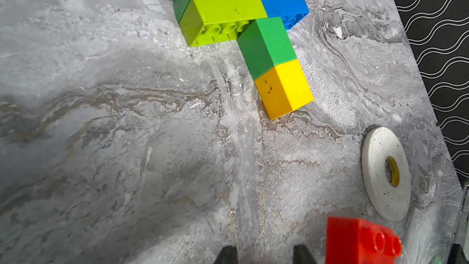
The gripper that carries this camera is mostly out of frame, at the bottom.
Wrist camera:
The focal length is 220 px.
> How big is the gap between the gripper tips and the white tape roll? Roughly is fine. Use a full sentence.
From the end effector fingertips to the white tape roll it is 267 mm.
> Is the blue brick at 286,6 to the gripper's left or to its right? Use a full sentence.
Relative to the end effector, the blue brick at 286,6 falls on the right.
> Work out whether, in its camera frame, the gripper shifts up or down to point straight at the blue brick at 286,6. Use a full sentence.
To aim directly at the blue brick at 286,6, the end effector must shift, in its own camera frame, up.
